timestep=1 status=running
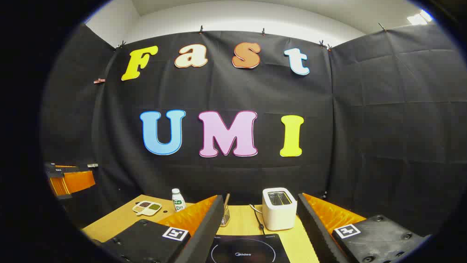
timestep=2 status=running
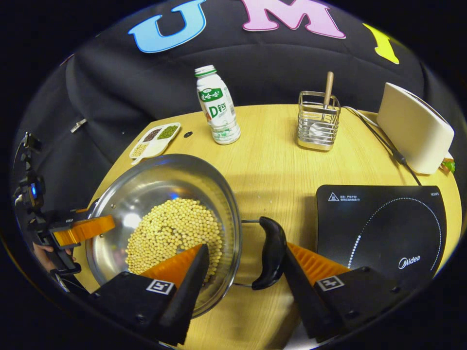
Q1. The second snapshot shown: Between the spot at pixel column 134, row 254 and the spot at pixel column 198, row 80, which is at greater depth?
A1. the spot at pixel column 198, row 80

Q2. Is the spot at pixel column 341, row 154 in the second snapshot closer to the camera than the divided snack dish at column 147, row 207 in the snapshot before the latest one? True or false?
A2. true

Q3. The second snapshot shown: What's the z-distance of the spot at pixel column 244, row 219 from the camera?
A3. ~22.5 cm

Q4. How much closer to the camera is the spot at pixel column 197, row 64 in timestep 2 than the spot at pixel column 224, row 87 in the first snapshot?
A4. 52.2 cm

